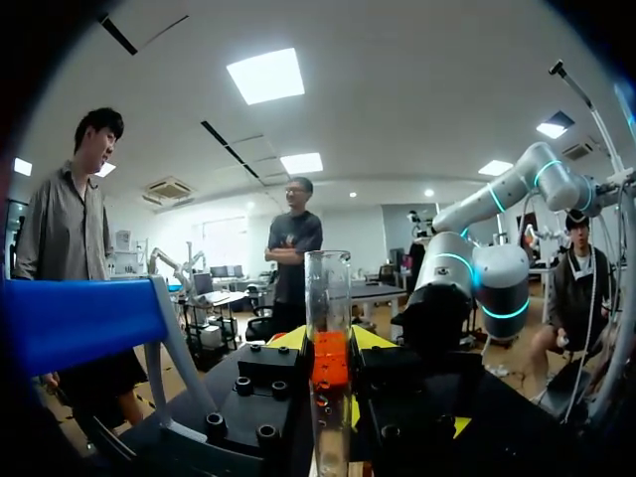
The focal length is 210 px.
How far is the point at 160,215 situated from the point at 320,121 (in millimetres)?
4410

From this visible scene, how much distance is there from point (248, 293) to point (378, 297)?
1447 mm

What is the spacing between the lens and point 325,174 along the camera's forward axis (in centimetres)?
365.0

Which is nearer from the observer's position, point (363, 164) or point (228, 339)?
point (228, 339)

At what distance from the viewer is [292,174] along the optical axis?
3.518m

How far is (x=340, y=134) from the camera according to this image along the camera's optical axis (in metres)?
2.450

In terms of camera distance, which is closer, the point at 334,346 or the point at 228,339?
the point at 334,346

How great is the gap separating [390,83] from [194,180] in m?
3.368

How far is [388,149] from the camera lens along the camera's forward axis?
9.294 ft

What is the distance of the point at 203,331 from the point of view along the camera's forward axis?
202.6 centimetres

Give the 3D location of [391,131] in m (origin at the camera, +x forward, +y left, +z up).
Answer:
(2.368, -0.819, 1.528)

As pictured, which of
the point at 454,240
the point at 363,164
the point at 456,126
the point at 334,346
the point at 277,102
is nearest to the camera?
the point at 334,346

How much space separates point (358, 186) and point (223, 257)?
3.933 m

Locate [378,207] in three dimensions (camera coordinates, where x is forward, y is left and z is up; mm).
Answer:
(5417, -1319, 1098)

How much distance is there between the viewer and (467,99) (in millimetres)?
1489

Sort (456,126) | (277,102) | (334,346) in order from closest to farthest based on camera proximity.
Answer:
(334,346) → (277,102) → (456,126)

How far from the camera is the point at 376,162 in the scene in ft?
10.731

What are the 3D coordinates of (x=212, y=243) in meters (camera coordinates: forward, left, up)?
(5.237, 3.217, 0.132)

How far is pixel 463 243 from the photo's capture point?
34.1 centimetres

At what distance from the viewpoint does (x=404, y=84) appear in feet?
4.916

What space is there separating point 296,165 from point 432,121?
2.151 metres

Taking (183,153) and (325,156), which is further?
(325,156)

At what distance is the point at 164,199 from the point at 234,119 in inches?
116.18
